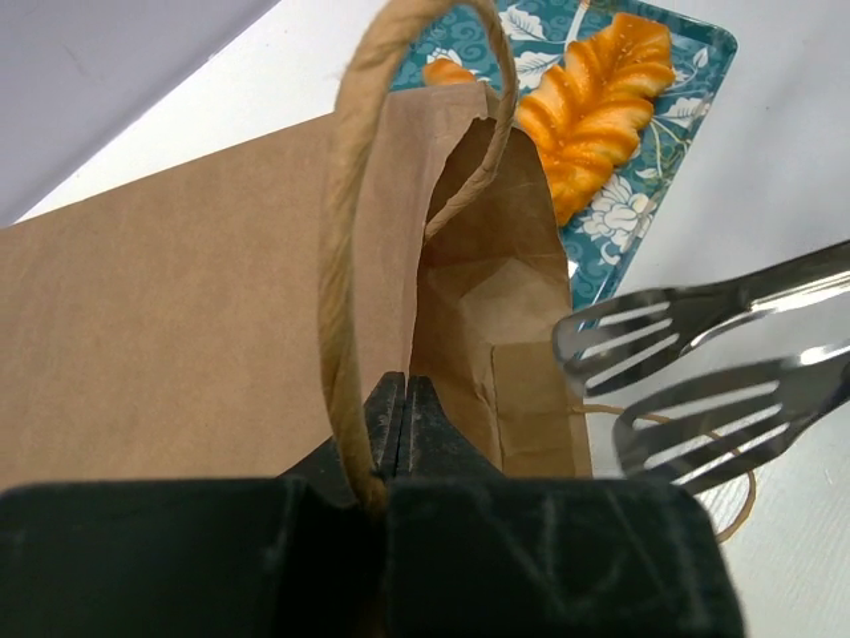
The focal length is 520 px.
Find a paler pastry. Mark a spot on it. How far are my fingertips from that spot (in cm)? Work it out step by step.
Where the fingertips would meet: pixel (408, 383), depth ≈ 14.9 cm
Paler pastry: pixel (589, 109), depth ≈ 40.7 cm
Forward = object depth - fingertip depth = 40.7 - 14.9 = 25.8 cm
Right of the fingertips ≈ 13.2 cm
Down from the fingertips ≈ -18.7 cm
Distance = √(forward² + right² + down²) = √(25.8² + 13.2² + (-18.7)²) = 34.5 cm
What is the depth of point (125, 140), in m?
0.468
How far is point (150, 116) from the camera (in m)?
0.478
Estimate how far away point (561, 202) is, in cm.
37.0
